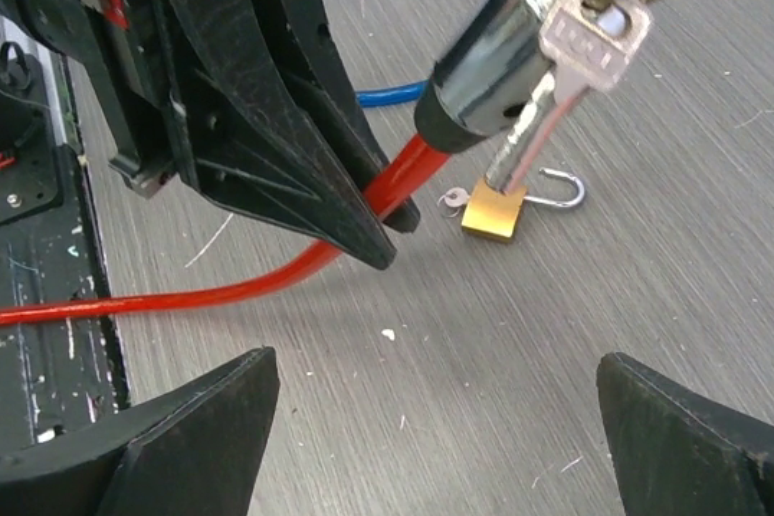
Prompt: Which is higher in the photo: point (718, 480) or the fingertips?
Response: the fingertips

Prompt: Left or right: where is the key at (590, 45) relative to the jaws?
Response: right

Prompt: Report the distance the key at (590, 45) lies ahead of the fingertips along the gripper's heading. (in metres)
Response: 0.016

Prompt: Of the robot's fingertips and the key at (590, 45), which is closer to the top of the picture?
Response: the key at (590, 45)

